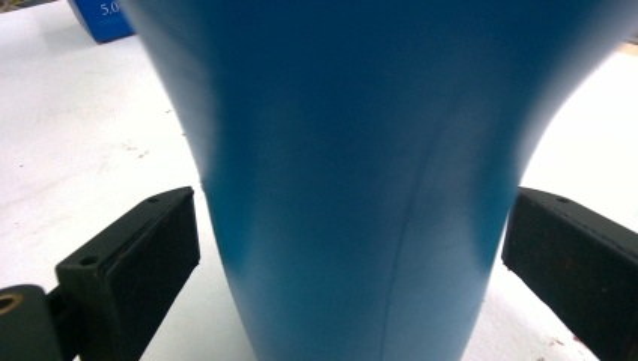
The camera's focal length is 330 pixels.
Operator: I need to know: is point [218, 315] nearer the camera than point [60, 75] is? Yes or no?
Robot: Yes.
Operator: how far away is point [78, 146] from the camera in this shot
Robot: Looks like 23.0 centimetres.
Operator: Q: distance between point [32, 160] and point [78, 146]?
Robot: Estimated: 2.9 centimetres.
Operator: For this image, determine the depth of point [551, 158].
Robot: Somewhere near 20.0 centimetres.
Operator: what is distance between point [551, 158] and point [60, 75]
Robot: About 41.5 centimetres apart.
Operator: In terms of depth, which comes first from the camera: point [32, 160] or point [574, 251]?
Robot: Point [574, 251], it seems.
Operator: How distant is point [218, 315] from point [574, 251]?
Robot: Roughly 12.8 centimetres.
